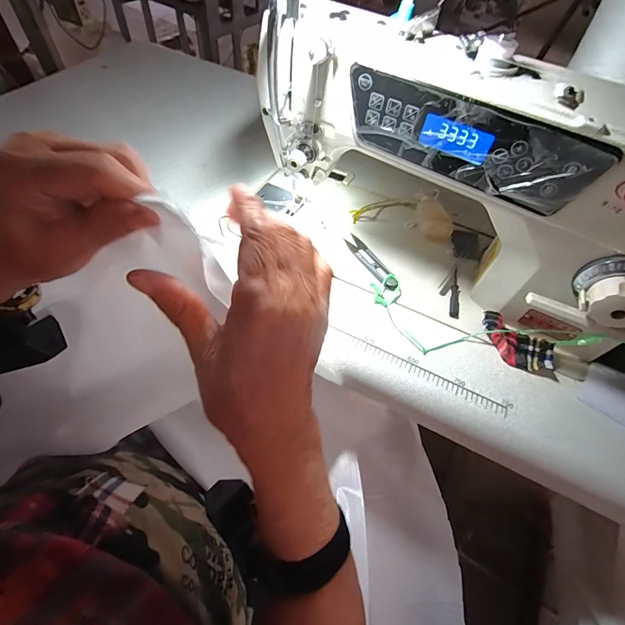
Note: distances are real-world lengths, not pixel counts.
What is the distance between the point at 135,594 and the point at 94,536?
4.9 cm

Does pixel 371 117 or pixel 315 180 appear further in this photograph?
pixel 315 180

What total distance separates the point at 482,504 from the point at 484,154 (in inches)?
32.80

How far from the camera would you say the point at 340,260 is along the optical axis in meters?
0.432

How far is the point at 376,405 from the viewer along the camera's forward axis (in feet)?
1.624

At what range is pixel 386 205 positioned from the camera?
1.624 feet

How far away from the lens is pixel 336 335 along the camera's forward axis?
37.2 centimetres

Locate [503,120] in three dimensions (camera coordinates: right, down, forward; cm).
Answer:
(14.2, -14.4, 26.0)

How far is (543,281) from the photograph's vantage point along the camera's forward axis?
34.2 centimetres

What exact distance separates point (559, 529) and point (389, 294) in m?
0.434

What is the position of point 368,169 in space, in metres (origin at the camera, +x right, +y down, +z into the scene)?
(0.084, -0.217, 0.527)

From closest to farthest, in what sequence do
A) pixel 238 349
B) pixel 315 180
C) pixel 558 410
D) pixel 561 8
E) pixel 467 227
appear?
1. pixel 238 349
2. pixel 558 410
3. pixel 315 180
4. pixel 467 227
5. pixel 561 8

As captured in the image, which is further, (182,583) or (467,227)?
(467,227)

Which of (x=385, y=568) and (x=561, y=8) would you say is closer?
(x=385, y=568)

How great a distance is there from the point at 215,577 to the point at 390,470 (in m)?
0.269

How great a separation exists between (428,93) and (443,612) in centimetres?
58.3

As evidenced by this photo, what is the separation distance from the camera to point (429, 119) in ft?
0.928

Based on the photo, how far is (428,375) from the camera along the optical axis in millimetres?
357

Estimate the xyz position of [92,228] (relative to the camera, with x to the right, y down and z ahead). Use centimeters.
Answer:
(-11.4, -4.3, 18.0)

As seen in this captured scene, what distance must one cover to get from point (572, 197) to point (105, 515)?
1.397ft

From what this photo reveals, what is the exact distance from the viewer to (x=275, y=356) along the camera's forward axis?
0.179 m

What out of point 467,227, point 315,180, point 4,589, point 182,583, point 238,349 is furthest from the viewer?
point 467,227

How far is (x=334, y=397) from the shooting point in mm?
486
